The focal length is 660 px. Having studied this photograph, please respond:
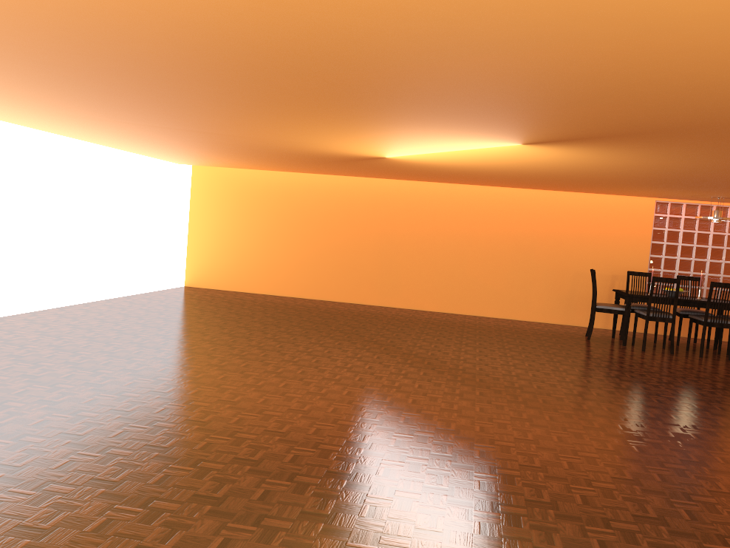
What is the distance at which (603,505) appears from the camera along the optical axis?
8.86 feet

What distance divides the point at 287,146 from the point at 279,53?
318 centimetres

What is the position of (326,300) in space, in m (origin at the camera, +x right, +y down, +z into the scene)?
(-0.53, 0.37, 9.18)

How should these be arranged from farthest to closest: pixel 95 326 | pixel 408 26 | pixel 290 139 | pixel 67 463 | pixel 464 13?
pixel 95 326, pixel 290 139, pixel 67 463, pixel 408 26, pixel 464 13

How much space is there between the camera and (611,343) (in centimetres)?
731

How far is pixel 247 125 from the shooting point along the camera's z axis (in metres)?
4.66

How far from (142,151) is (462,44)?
5950 mm

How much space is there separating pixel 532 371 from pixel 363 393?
181 centimetres

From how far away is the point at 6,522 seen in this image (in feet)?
7.09

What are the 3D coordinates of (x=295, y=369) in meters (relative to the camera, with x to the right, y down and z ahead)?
(-0.50, 0.69, 4.74)

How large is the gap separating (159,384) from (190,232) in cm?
574

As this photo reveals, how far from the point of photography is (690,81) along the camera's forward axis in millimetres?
2488

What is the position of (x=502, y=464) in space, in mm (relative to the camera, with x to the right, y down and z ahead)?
(651, 900, 3091)

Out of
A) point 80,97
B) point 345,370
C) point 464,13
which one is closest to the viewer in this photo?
point 464,13

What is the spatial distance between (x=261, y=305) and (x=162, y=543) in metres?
6.09

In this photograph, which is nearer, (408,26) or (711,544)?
(408,26)

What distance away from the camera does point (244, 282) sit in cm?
937

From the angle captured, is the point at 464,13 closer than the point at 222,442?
Yes

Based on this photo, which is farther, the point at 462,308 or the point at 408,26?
the point at 462,308

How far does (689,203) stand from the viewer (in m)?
8.33

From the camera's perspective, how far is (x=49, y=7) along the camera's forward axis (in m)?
2.23

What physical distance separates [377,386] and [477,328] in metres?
3.41

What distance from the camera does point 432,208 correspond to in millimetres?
8862
